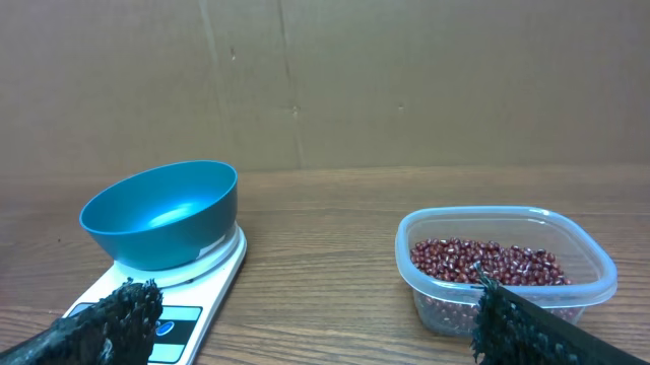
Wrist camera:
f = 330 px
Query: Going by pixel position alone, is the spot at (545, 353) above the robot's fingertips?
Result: No
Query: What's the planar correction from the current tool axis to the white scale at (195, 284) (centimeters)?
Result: Left: 13.4 cm / down: 16.9 cm
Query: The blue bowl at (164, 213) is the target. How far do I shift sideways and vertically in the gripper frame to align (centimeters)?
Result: Left: 21.3 cm / down: 14.9 cm
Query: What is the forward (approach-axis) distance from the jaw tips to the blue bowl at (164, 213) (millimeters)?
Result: About 306 mm
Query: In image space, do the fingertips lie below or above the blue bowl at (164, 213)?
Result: Below
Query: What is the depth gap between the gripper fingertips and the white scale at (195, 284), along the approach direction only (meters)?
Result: About 0.194 m
